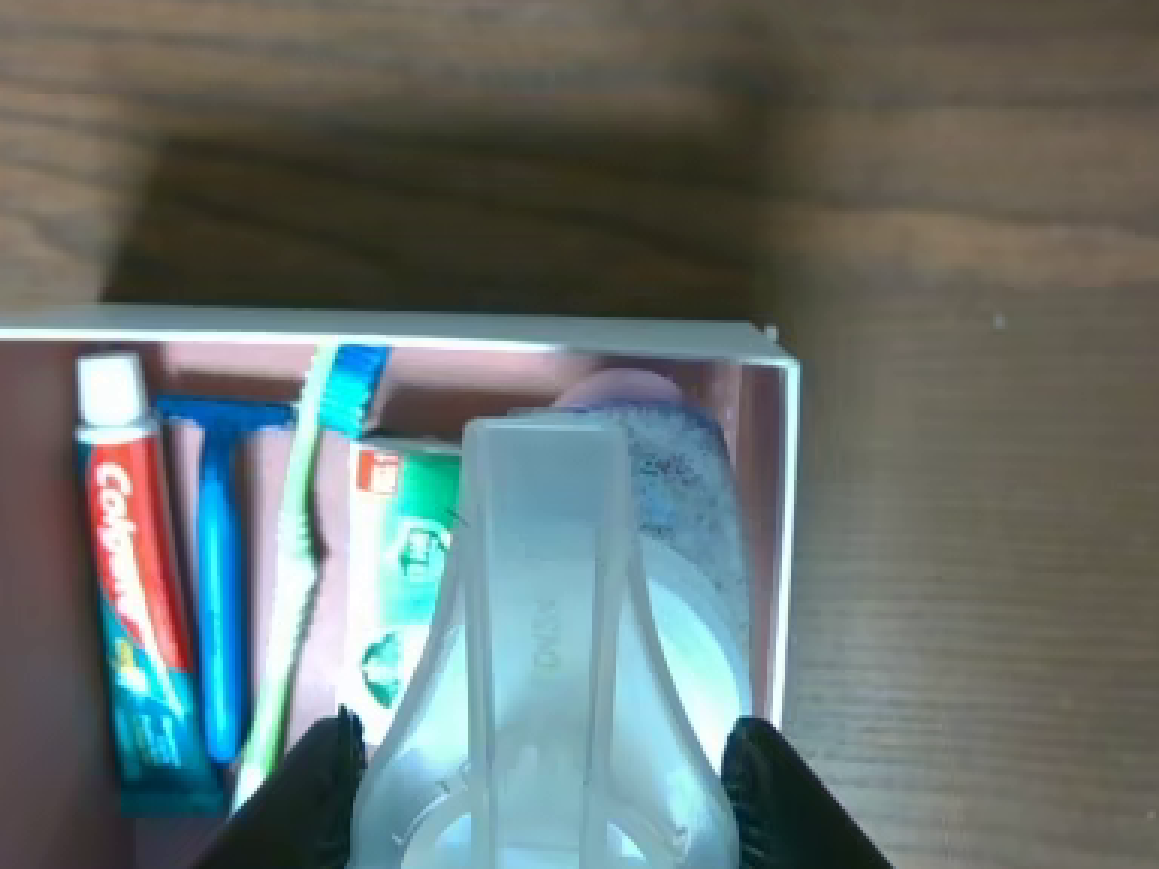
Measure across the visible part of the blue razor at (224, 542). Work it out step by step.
Actual span ≈ 11.1 cm
Edges: (224, 399), (224, 761)
Apparent span = 761 - 399 = 362 px
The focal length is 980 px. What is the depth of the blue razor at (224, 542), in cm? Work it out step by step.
Distance = focal length · actual span / apparent span = 980 · 11.1 / 362 = 30.0 cm
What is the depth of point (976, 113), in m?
0.253
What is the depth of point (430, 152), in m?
0.269
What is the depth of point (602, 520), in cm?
8.2
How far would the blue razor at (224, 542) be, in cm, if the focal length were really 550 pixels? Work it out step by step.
Distance = focal length · actual span / apparent span = 550 · 11.1 / 362 = 16.9 cm
